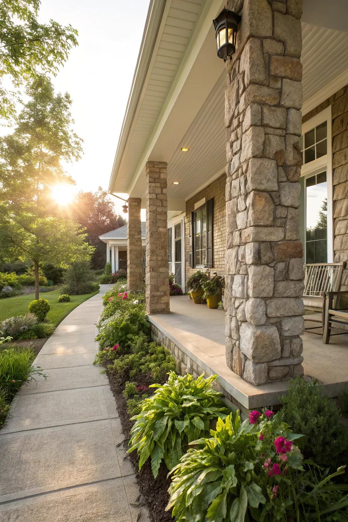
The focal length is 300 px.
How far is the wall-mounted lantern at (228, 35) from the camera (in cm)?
204.1
